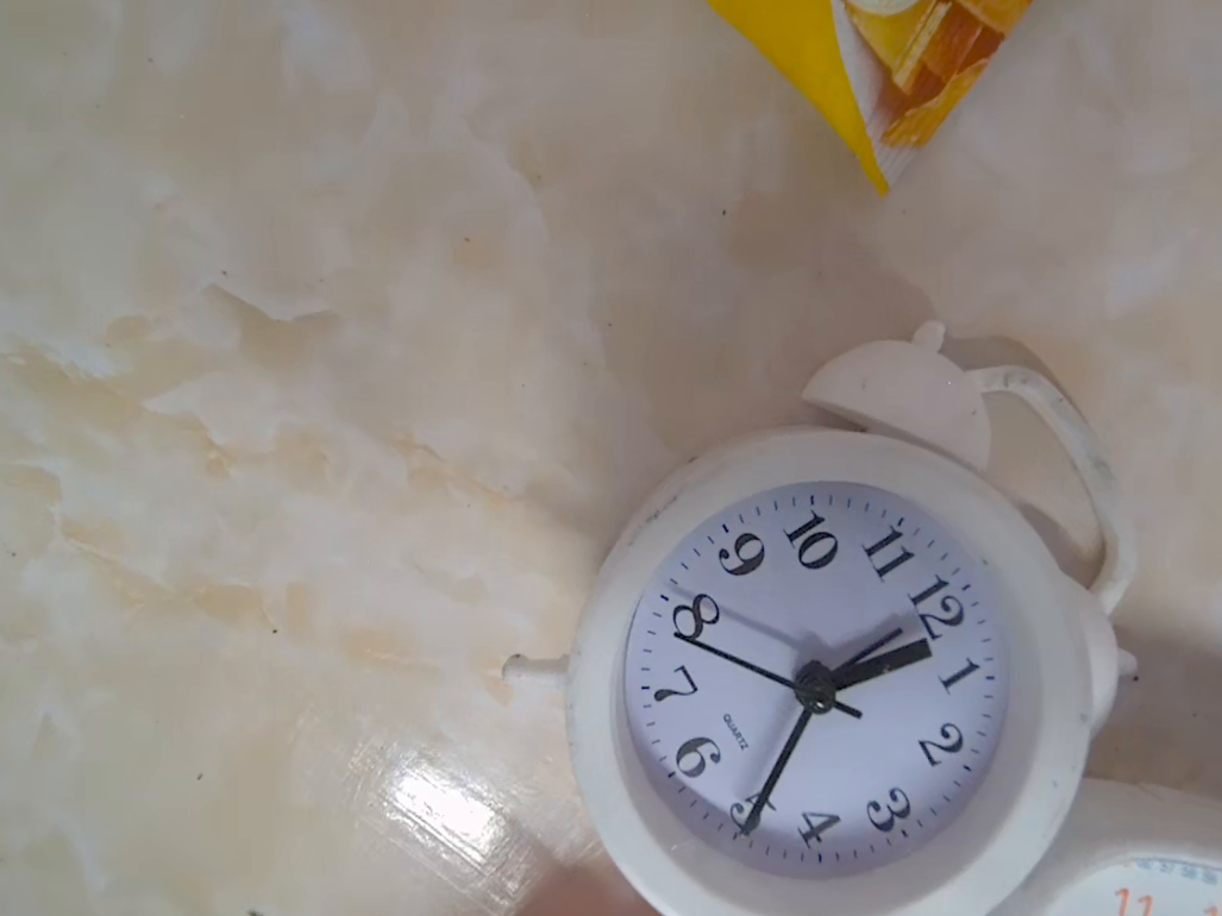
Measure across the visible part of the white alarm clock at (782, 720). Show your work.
True span ~ 11.9 cm
Edges: (602, 839), (1115, 502)
Apparent span = sqrt((1115 - 602)**2 + (839 - 502)**2) = 614 px
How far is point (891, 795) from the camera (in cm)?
14.0
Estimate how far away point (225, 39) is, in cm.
16.1
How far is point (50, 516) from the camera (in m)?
0.173
